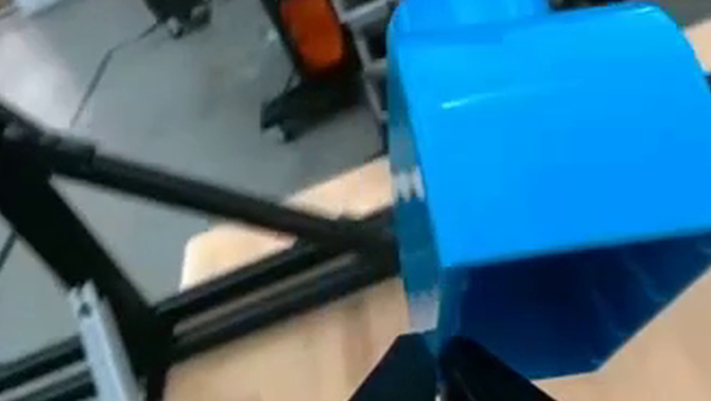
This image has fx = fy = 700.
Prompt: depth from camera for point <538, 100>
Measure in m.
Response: Maybe 0.082 meters.

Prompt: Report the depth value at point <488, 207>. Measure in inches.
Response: Roughly 3.0 inches.

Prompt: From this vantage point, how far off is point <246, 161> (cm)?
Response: It's about 274.7 centimeters away.

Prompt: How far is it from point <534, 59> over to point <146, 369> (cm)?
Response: Best guess: 56.7 centimeters.

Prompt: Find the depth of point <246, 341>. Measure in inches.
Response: The depth is 23.2 inches.

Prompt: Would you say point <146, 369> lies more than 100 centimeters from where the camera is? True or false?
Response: False.

